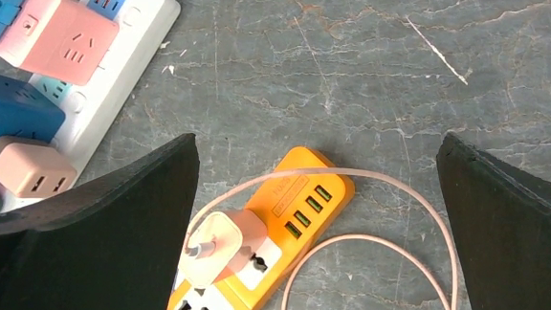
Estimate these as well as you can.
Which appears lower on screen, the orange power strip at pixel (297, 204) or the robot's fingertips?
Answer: the orange power strip at pixel (297, 204)
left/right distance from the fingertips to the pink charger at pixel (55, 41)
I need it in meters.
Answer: left 0.191 m
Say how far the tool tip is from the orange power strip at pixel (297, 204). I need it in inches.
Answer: 5.4 in
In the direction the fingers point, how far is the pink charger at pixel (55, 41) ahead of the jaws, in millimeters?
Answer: 135 mm
